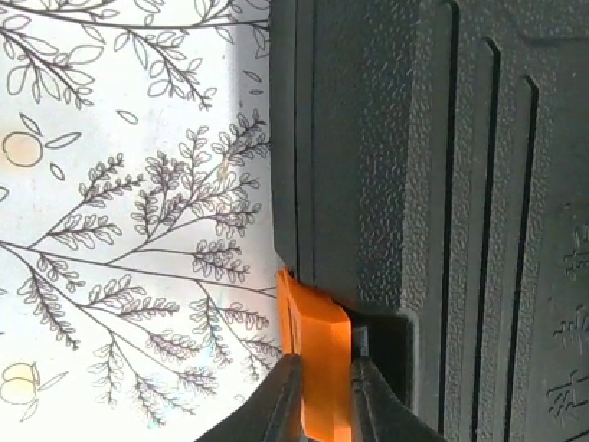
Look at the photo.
tool tip to the orange latch at [316, 324]: 0.019 meters
